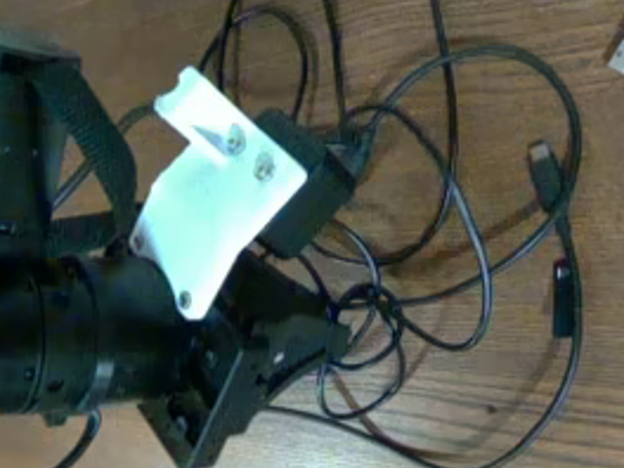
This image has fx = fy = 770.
- d(the surface at [275, 88], the surface at [613, 355]) (centimeters): 23
- d(the surface at [223, 355], the surface at [377, 17]) (centimeters): 20
- d(the surface at [169, 46], the surface at [410, 48]) (centimeters): 17
- the surface at [138, 379]-the surface at [275, 88] closer to camera: surface at [138, 379]
- the surface at [613, 355] z distance from camera (centimeters): 32
- distance camera to the surface at [377, 17] (centimeters): 39
- farther from lens, the surface at [223, 355] or the surface at [410, 48]: surface at [410, 48]
- the surface at [169, 46] z distance from camera (centimeters): 48
